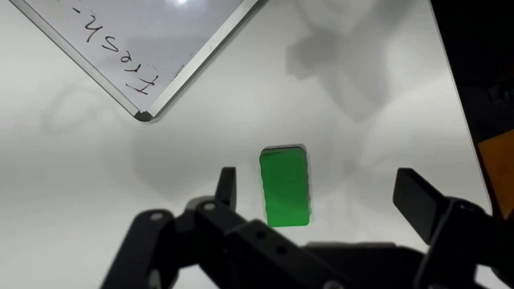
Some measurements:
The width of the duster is 5.9 centimetres.
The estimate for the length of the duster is 10.8 centimetres.
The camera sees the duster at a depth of 37.1 centimetres.
